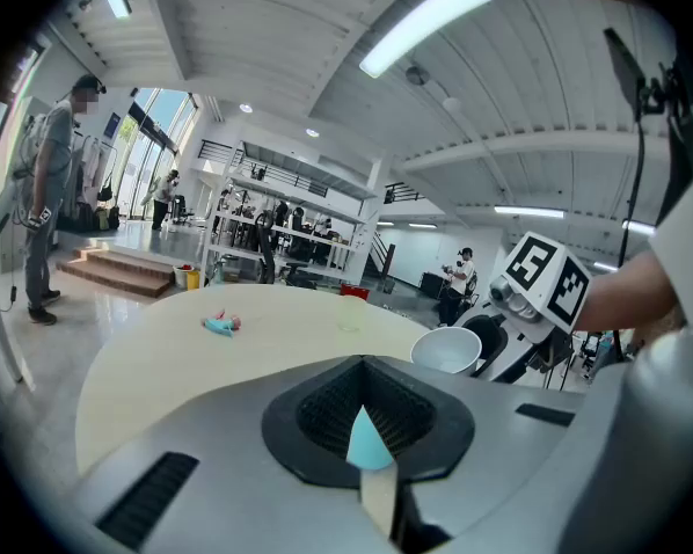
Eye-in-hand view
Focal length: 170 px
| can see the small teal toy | Y |
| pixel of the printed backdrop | not in frame |
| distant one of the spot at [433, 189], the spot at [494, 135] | spot at [433, 189] |
